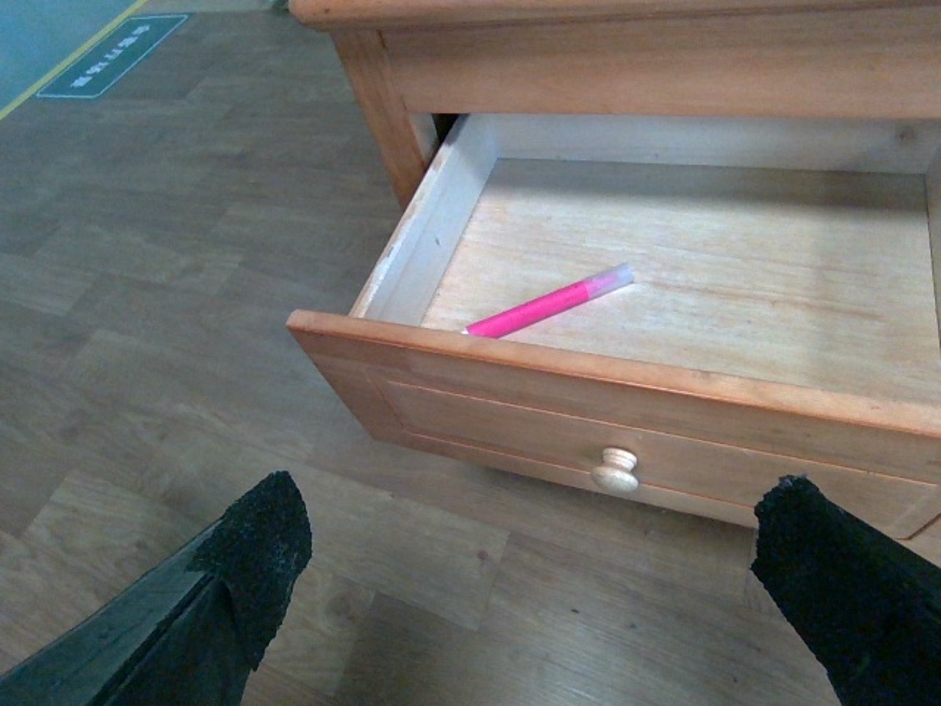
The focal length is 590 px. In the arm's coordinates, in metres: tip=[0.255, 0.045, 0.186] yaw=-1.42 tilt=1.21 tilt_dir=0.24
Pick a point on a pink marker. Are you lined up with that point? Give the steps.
Pink marker: at (549, 305)
Spot straight below the gripper: below the image
Gap right in the image ≈ -0.002 m
Gap up in the image ≈ 0.251 m
Image right, in the arm's axes = (cos(yaw), sin(yaw)) = (cos(-1.42), sin(-1.42)) = (0.150, -0.989)
Image up, in the arm's axes = (-sin(yaw), cos(yaw)) = (0.989, 0.150)
Move = gap right × image right + gap up × image up = -0.002 × (0.150, -0.989) + 0.251 × (0.989, 0.150) = (0.248, 0.040) m
Goal = tip + move = (0.255, 0.045) + (0.248, 0.040) = (0.503, 0.085) m
Distance to move = √(0.248² + 0.040²) = 0.251 m
Lined up (within 0.02 m)? 0.251 ≥ 0.02, so no
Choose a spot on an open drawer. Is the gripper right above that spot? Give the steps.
Open drawer: at (485, 383)
Spot straight below the gripper: below the image
Gap right in the image ≈ -0.035 m
Gap up in the image ≈ 0.136 m
Image right, in the arm's axes = (cos(yaw), sin(yaw)) = (cos(-1.42), sin(-1.42)) = (0.150, -0.989)
Image up, in the arm's axes = (-sin(yaw), cos(yaw)) = (0.989, 0.150)
Move = gap right × image right + gap up × image up = -0.035 × (0.150, -0.989) + 0.136 × (0.989, 0.150) = (0.129, 0.055) m
Goal = tip + move = (0.255, 0.045) + (0.129, 0.055) = (0.384, 0.100) m
Distance to move = √(0.129² + 0.055²) = 0.140 m
Lined up (within 0.02 m)? 0.140 ≥ 0.02, so no
